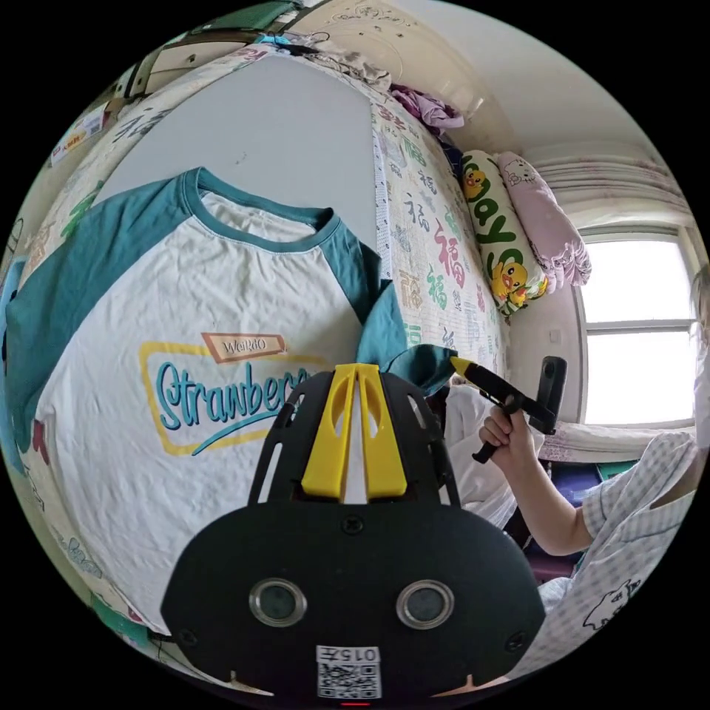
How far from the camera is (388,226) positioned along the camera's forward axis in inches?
15.31

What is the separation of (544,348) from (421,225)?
4.306 feet

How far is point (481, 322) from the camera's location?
2.571ft

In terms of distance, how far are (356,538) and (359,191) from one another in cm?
48.3

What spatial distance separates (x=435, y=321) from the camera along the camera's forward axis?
492mm

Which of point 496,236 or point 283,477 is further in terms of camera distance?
point 496,236

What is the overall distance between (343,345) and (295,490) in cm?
23.9

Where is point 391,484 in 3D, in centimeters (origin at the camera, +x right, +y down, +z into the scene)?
(1.1, 4.0, 6.1)

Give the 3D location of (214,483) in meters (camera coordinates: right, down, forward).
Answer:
(-0.156, 0.130, 0.168)

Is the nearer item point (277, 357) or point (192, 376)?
point (192, 376)

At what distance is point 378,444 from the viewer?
7.5cm

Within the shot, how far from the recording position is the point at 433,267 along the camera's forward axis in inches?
19.85

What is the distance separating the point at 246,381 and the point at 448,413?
39.1 centimetres

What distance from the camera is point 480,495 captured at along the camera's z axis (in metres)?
0.324

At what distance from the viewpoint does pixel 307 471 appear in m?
0.065

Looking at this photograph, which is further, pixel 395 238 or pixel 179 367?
pixel 395 238

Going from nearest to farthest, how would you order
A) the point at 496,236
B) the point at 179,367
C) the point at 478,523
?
the point at 478,523 → the point at 179,367 → the point at 496,236

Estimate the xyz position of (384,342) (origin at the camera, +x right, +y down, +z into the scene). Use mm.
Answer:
(41, -31, 336)

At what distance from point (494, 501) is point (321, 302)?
48.8cm

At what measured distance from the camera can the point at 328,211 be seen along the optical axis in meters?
0.266

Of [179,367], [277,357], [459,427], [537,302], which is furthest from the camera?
[537,302]

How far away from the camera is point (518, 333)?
1241 mm

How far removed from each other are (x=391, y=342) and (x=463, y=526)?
0.321 m
